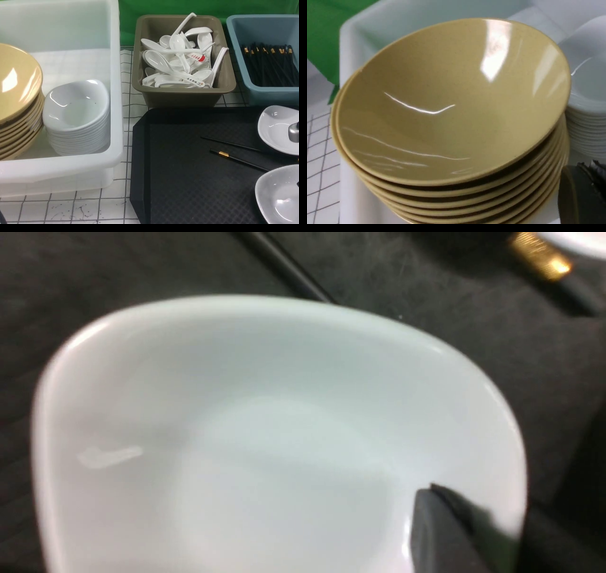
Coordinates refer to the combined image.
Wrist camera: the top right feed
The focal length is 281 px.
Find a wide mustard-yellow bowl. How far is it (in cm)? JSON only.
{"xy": [452, 102], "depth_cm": 34.8}
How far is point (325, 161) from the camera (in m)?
0.545
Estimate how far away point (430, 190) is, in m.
0.206
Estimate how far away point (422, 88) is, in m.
0.343
